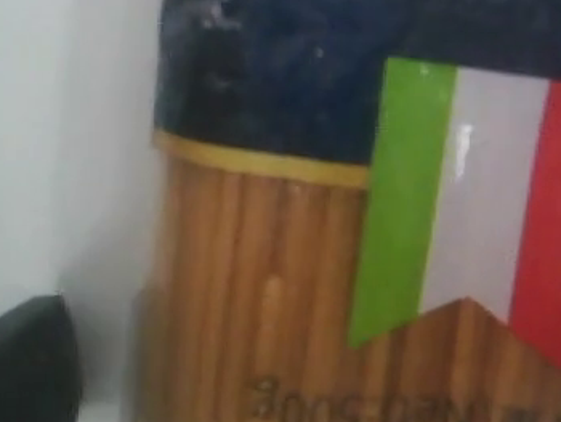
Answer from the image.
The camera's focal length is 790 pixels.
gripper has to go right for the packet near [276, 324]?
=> No
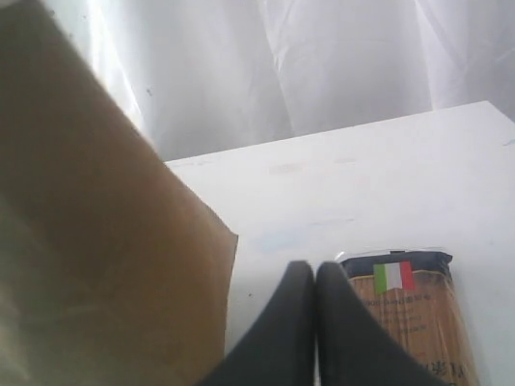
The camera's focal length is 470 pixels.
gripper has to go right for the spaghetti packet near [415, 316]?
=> Yes
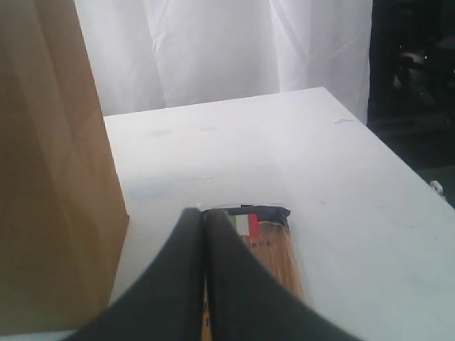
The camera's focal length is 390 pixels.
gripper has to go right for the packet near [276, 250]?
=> Yes
